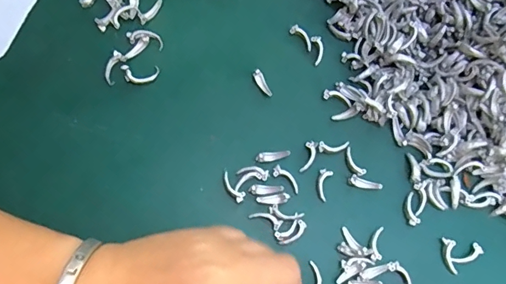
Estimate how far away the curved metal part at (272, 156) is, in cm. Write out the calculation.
Endpoints: (255, 157), (289, 154)
Real size ~ 2.2 cm
Apparent size = sqrt((289 - 255)**2 + (157 - 154)**2) = 34 px
Focal length ~ 440 px
Distance = focal length * real size / apparent size = 440 * 2.2 / 34 = 28.5 cm
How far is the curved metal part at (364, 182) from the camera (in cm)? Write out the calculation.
Endpoints: (349, 178), (380, 189)
Real size ~ 2.1 cm
Apparent size = sqrt((380 - 349)**2 + (189 - 178)**2) = 33 px
Distance = focal length * real size / apparent size = 440 * 2.1 / 33 = 28.0 cm
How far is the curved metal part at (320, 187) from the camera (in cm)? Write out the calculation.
Endpoints: (331, 170), (322, 201)
Real size ~ 2.0 cm
Apparent size = sqrt((331 - 322)**2 + (201 - 170)**2) = 32 px
Distance = focal length * real size / apparent size = 440 * 2.0 / 32 = 27.5 cm
